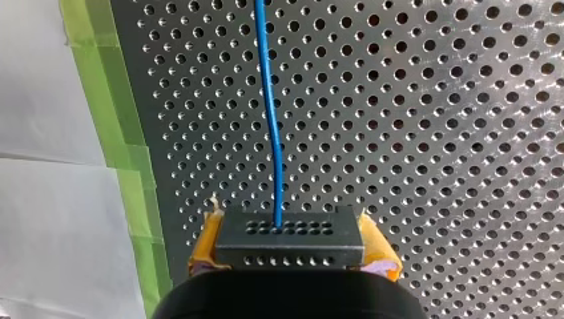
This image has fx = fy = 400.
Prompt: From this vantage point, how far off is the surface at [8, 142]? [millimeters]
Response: 430 millimeters

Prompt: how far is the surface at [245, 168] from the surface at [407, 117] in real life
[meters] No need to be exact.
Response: 0.15 meters

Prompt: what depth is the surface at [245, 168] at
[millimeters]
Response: 373 millimeters

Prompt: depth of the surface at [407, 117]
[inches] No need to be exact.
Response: 13 inches

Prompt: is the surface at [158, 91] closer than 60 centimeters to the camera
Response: yep

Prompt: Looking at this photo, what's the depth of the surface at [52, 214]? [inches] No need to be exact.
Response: 18 inches

